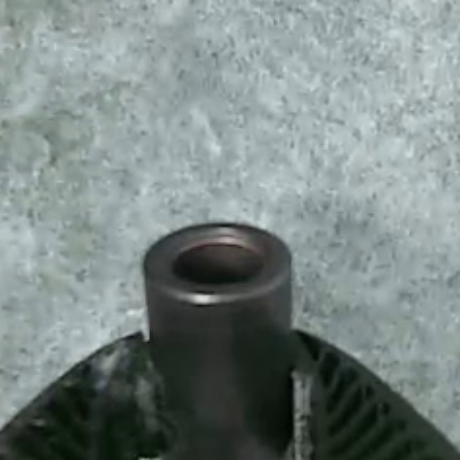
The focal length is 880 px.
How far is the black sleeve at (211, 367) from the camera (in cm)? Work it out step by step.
Real span ≈ 1.9 cm
Edge pixels: (158, 372), (295, 361)
Span in pixels = √((295 − 158)² + (372 − 361)²) = 137 px
Depth = focal length × real span ÷ span in pixels = 880 × 1.9 ÷ 137 = 12.2 cm
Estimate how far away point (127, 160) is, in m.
0.160
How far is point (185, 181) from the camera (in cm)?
16.3
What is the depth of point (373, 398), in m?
0.114
